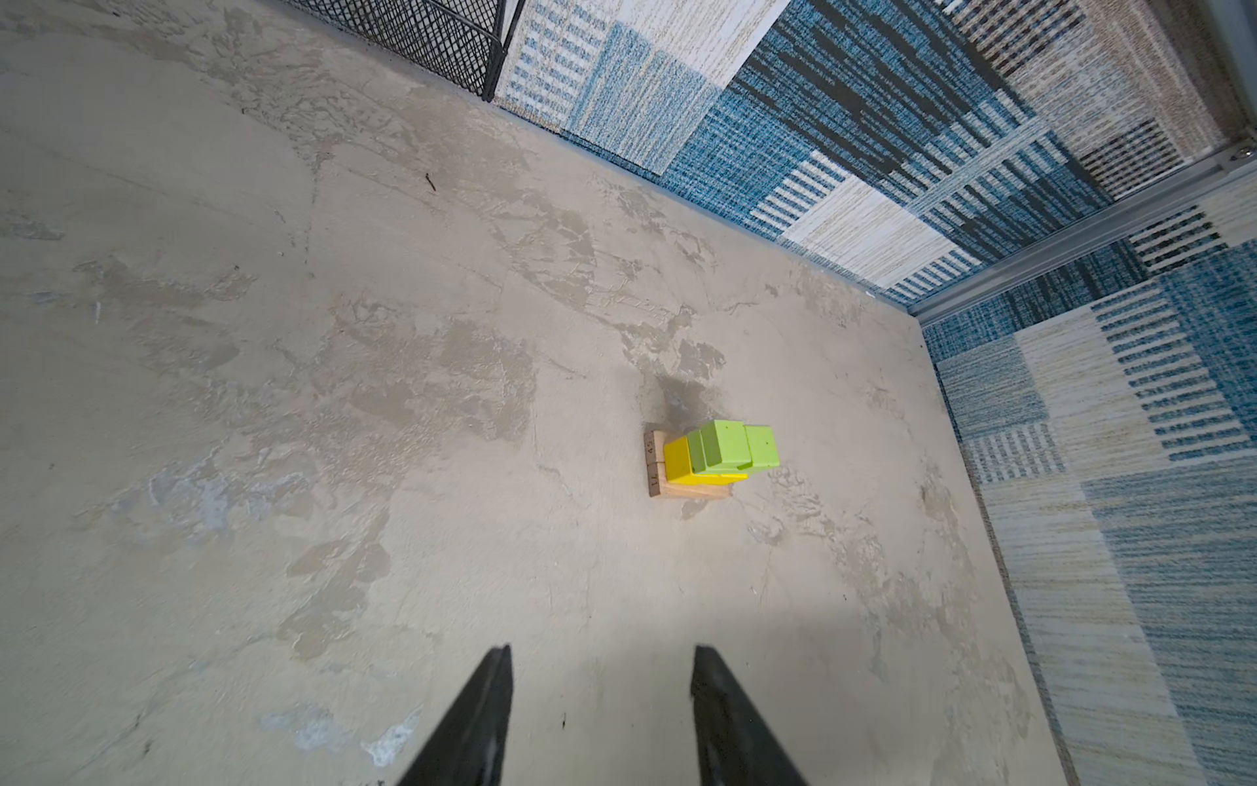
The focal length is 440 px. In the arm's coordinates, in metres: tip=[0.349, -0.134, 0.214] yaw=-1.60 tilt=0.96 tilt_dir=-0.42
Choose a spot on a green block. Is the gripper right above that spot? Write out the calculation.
Green block: pixel (722, 451)
Going straight down, the gripper lands at: (431, 599)
Gap right in the picture ≈ 0.172 m
Gap up in the picture ≈ 0.086 m
Picture right, in the arm's axes = (cos(yaw), sin(yaw)) = (cos(-1.60), sin(-1.60)) = (-0.029, -1.000)
Picture up, in the arm's axes = (-sin(yaw), cos(yaw)) = (1.000, -0.029)
Move = gap right × picture right + gap up × picture up = 0.172 × (-0.029, -1.000) + 0.086 × (1.000, -0.029) = (0.081, -0.174) m
New position = tip + move = (0.349, -0.134) + (0.081, -0.174) = (0.430, -0.308) m
Distance to move = √(0.081² + (-0.174)²) = 0.192 m
Lined up (within 0.02 m)? 0.192 ≥ 0.02, so no
